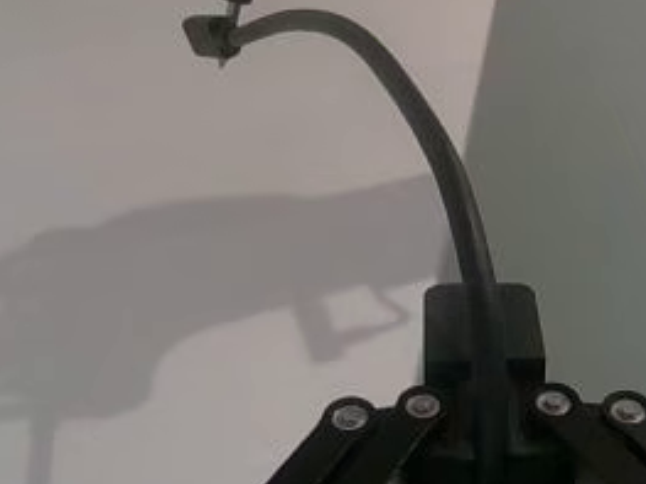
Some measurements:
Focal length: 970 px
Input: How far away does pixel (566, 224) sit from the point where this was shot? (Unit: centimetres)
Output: approximately 103.2 centimetres
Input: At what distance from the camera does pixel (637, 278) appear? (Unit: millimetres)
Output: approximately 1045 millimetres
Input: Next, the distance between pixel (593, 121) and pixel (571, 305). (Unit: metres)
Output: approximately 0.233 metres
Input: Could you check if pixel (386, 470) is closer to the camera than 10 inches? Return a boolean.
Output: true
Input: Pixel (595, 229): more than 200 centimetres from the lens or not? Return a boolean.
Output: false
